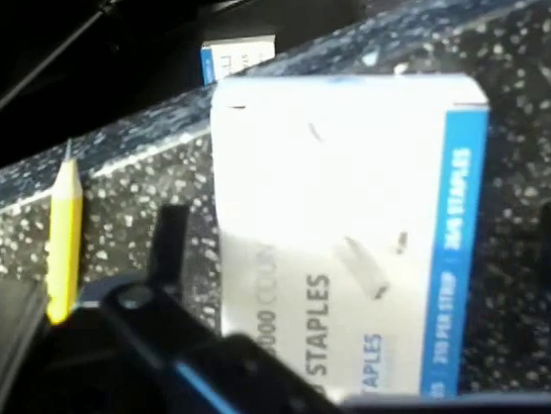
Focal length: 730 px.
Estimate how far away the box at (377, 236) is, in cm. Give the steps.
Actual size ≈ 5.6 cm
Endpoints: (219, 236), (475, 236)
Size in pixels = 475 − 219 = 256 px
Depth = focal length × actual size ÷ size in pixels = 730 × 5.6 ÷ 256 = 16.0 cm
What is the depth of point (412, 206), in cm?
15.5
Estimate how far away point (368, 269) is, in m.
0.161
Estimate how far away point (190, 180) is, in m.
0.177
